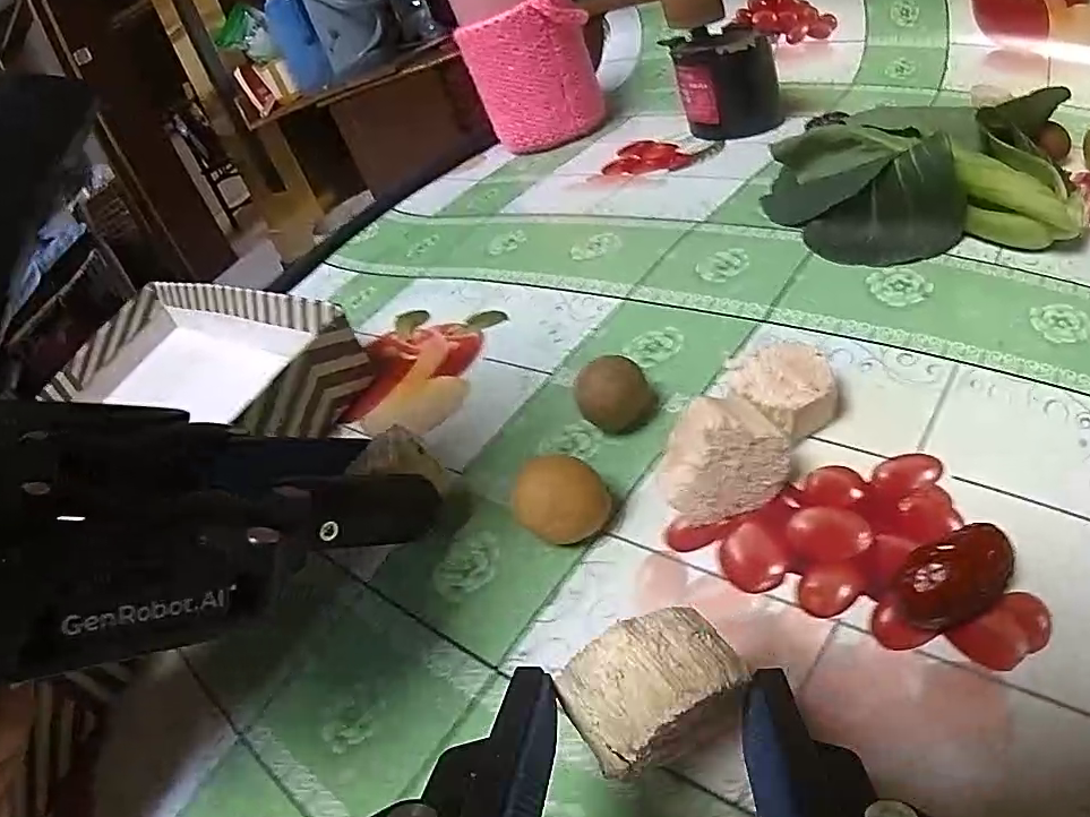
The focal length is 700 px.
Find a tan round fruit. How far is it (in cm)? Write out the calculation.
Position in the image: (559, 498)
Endpoints: (516, 477), (606, 522)
Size in pixels = √((606 − 516)² + (522 − 477)²) = 101 px
True size ≈ 2.6 cm
Depth = focal length × true size ÷ size in pixels = 700 × 2.6 ÷ 101 = 18.0 cm
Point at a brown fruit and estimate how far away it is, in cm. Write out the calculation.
Position in the image: (616, 401)
Endpoints: (589, 362), (637, 426)
Size in pixels = √((637 − 589)² + (426 − 362)²) = 80 px
True size ≈ 2.3 cm
Depth = focal length × true size ÷ size in pixels = 700 × 2.3 ÷ 80 = 20.1 cm
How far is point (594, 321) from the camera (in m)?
0.25
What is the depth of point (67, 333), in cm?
278.0
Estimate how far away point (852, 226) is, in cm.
23.7
